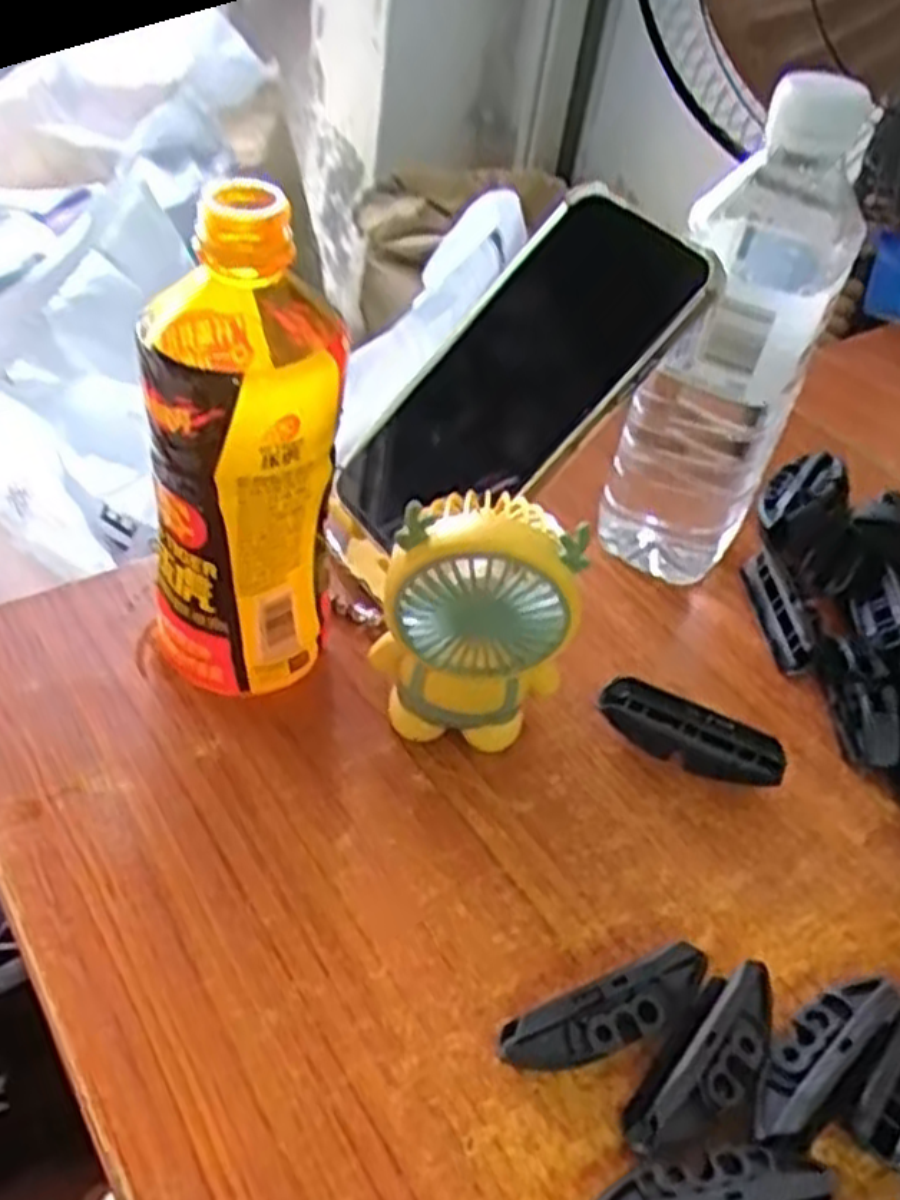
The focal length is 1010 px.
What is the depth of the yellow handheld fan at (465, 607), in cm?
37.6
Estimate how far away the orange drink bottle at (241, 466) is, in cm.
37.7
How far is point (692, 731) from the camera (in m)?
0.396
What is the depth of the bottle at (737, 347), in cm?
42.8
